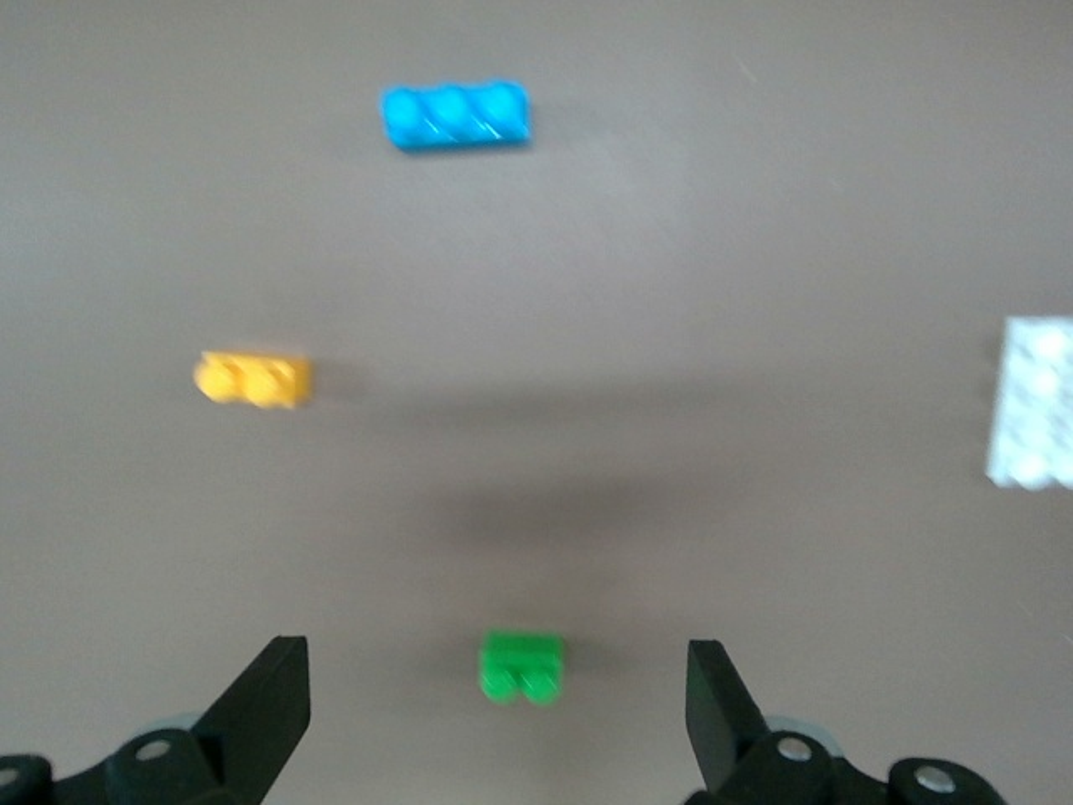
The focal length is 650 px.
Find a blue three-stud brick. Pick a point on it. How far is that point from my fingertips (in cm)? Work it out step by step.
Where the fingertips would meet: pixel (500, 655), depth: about 16.4 cm
Blue three-stud brick: pixel (448, 116), depth: about 41.9 cm
Ahead = object depth - fingertip depth = 41.9 - 16.4 = 25.5 cm
Right of the fingertips: about -5.0 cm
Down from the fingertips: about -25.2 cm
Total distance = sqrt(ahead^2 + right^2 + down^2) = sqrt(25.5^2 + (-5.0)^2 + (-25.2)^2) = 36.2 cm
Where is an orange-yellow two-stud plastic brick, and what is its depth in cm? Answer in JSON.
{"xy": [265, 381], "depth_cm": 45.6}
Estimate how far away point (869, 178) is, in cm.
47.1
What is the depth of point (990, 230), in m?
0.477
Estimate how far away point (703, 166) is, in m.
0.472
